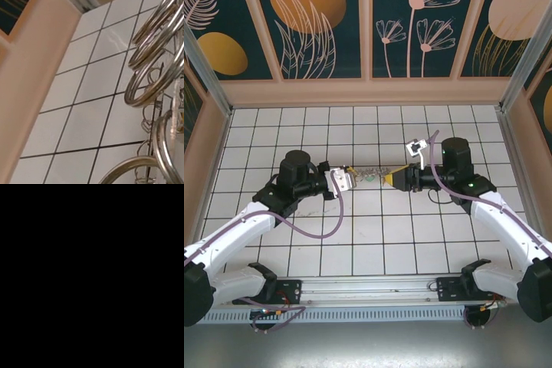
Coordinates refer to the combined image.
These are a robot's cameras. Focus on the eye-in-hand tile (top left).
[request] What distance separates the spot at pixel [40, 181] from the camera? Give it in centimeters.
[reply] About 52 centimeters.
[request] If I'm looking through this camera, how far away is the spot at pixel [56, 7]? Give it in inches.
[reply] About 33 inches.
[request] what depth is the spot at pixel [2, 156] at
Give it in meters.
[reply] About 0.63 meters.
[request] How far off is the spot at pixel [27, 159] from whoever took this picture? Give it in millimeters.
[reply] About 590 millimeters.
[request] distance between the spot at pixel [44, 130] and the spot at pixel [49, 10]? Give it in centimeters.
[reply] About 33 centimeters.
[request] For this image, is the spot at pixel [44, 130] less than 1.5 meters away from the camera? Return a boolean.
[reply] True
